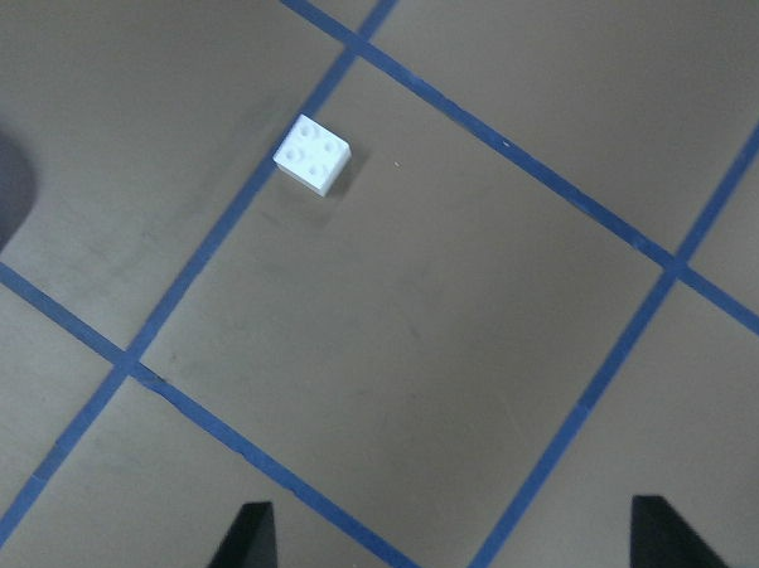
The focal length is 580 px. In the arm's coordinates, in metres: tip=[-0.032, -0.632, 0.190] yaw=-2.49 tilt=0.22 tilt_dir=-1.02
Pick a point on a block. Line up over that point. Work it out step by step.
Block: pixel (312, 154)
Going straight down, the gripper lands at: (421, 439)
Error right in the picture ~ -0.062 m
Error up in the picture ~ 0.167 m
Picture right, in the arm's axes = (cos(yaw), sin(yaw)) = (cos(-2.49), sin(-2.49)) = (-0.795, -0.606)
Picture up, in the arm's axes = (-sin(yaw), cos(yaw)) = (0.606, -0.795)
Move = error right * picture right + error up * picture up = -0.062 * (-0.795, -0.606) + 0.167 * (0.606, -0.795) = (0.150, -0.095) m
Target = tip + move = (-0.032, -0.632) + (0.150, -0.095) = (0.118, -0.727) m
Length of the move = sqrt(0.150**2 + (-0.095)**2) = 0.178 m
Lined up already (within 0.02 m)? 0.178 >= 0.02, so no
